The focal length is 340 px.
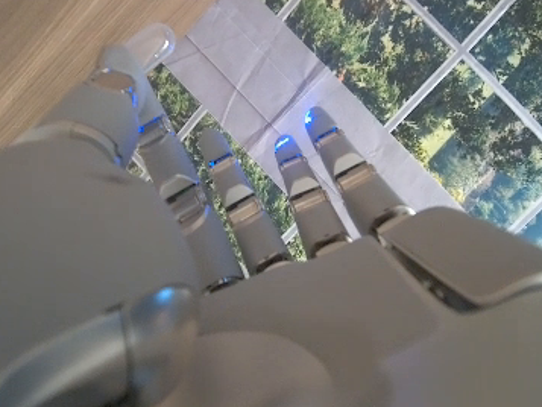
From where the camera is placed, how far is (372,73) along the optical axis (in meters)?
0.44

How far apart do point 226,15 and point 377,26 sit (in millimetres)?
198

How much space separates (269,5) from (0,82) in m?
0.31

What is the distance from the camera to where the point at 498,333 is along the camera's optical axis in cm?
5.6

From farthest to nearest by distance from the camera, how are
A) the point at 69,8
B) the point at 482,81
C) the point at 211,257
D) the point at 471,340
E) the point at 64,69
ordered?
the point at 482,81, the point at 64,69, the point at 69,8, the point at 211,257, the point at 471,340

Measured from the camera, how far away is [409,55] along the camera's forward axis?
42.9cm

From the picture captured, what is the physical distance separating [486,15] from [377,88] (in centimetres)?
15.5

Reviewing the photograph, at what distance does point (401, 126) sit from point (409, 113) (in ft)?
0.06

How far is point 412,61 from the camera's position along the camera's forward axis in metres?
0.43

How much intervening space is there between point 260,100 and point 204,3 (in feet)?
0.44

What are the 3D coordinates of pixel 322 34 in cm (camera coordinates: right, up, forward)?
(6.7, 20.4, 43.5)

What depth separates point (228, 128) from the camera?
18.04 inches

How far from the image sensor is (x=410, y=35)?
1.398 feet

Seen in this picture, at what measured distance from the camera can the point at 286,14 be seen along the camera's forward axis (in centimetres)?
43.7

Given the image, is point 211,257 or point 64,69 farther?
point 64,69

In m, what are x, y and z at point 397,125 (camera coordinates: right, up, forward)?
(0.164, 0.094, 0.439)

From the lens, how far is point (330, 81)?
44.0 centimetres

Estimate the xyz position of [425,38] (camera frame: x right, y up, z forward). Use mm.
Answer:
(197, 193, 425)

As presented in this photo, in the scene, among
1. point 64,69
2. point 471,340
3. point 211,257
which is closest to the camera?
point 471,340

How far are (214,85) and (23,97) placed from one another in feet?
0.72

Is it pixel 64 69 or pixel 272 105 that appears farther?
pixel 272 105

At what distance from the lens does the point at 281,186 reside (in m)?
0.46

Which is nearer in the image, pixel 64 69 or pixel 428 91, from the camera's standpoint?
pixel 64 69
